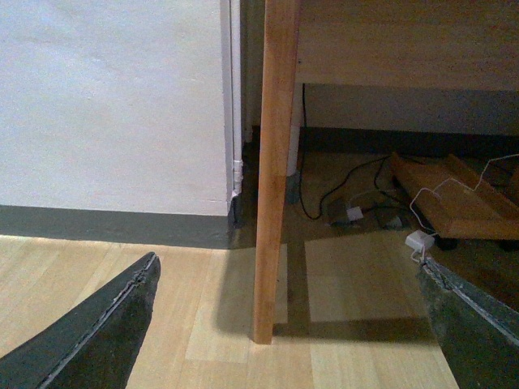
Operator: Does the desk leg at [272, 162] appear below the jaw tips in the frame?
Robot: no
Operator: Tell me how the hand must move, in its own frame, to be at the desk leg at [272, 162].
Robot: right by 0.3 inches / down by 4.0 inches / forward by 12.4 inches
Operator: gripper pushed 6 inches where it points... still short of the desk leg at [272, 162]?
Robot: yes
